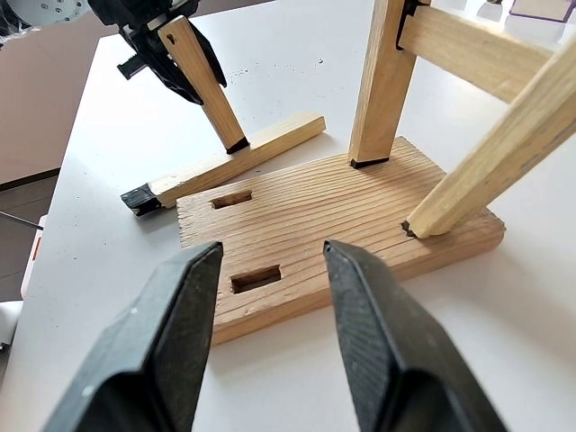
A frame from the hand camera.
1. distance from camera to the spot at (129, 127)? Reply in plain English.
The depth at the spot at (129, 127) is 15 in.
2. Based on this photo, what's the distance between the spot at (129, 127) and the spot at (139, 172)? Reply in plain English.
Measured point to point, the spot at (129, 127) and the spot at (139, 172) are 5 in apart.
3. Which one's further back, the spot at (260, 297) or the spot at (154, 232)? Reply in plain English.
Of the two, the spot at (260, 297) and the spot at (154, 232), the farther is the spot at (154, 232).
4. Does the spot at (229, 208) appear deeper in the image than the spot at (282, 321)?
yep
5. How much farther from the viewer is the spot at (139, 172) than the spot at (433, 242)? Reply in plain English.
The camera's distance to the spot at (139, 172) is greater than its distance to the spot at (433, 242) by 5 in.
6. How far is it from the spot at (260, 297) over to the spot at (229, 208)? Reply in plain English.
The 3D distance between the spot at (260, 297) and the spot at (229, 208) comes to 3 in.
